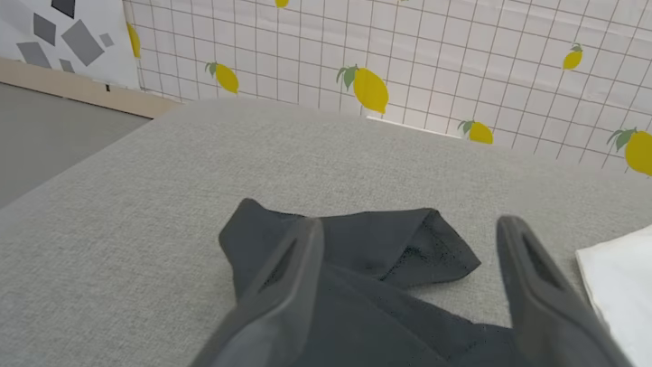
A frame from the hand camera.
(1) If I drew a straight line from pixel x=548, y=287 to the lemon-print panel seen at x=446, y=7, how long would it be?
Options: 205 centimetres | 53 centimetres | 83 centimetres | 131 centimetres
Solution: 83 centimetres
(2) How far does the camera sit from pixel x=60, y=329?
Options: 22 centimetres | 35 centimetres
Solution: 22 centimetres
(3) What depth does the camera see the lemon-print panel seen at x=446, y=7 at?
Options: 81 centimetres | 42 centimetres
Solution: 81 centimetres
